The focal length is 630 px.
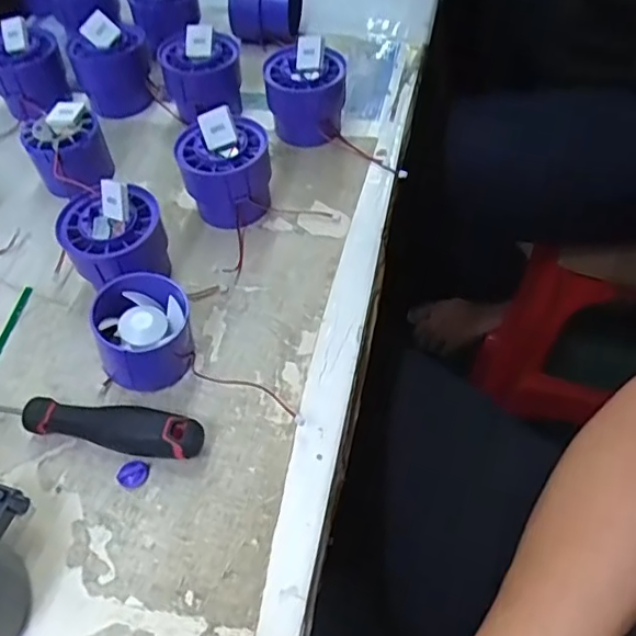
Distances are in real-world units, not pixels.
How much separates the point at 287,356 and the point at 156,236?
4.17 inches

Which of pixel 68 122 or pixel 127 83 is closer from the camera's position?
pixel 68 122

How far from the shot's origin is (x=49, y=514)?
29.8 centimetres

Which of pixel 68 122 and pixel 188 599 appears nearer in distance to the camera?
pixel 188 599

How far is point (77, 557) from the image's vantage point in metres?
0.285

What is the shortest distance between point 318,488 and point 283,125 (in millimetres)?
261

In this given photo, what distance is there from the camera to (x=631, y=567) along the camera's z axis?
0.267 meters

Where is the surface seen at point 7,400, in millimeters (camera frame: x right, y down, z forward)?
(-166, 44, 336)

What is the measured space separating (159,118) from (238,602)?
1.150 feet

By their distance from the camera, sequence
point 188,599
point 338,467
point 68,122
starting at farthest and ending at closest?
point 68,122 > point 338,467 > point 188,599

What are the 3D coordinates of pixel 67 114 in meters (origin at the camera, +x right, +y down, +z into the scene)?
(-0.161, -0.130, 0.403)

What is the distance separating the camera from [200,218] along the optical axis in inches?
16.05

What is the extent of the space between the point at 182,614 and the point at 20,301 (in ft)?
0.695

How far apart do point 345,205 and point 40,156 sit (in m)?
0.197

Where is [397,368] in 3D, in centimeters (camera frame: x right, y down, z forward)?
(5.9, 3.8, 46.7)

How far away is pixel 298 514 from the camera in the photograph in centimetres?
29.3

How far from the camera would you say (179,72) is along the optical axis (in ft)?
1.412

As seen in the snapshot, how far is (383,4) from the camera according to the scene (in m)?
0.663

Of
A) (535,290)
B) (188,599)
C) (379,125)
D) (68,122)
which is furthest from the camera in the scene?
(535,290)

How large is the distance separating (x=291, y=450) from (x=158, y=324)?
94 millimetres

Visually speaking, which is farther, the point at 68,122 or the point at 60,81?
the point at 60,81

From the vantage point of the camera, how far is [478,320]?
3.513 ft

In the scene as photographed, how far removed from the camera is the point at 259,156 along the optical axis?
0.374 meters
